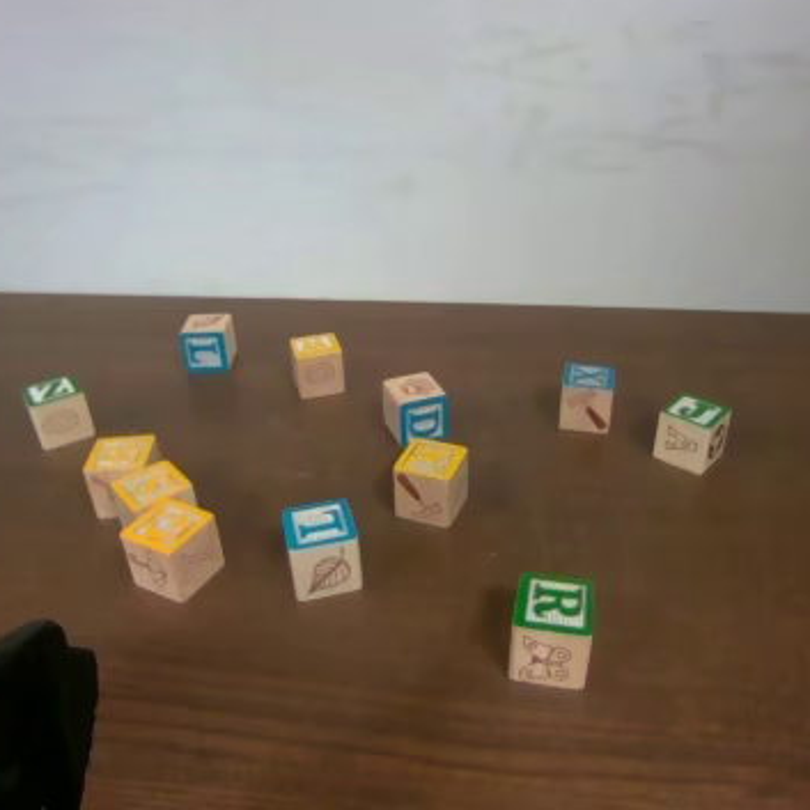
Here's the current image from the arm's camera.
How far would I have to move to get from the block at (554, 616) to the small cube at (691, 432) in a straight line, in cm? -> About 16.7 cm
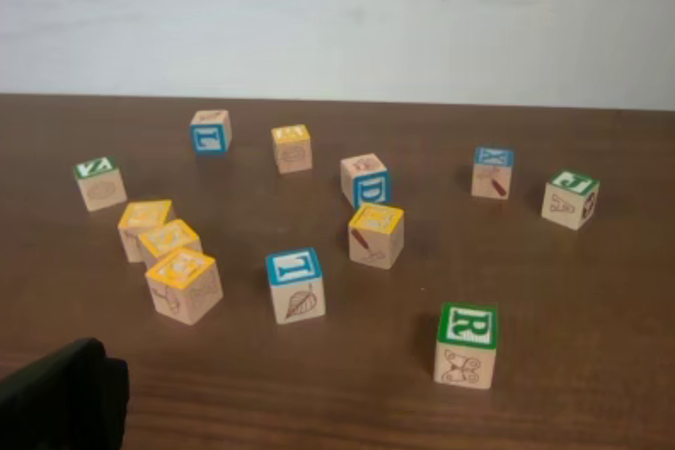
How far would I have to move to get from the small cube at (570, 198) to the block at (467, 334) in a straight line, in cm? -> About 16.7 cm
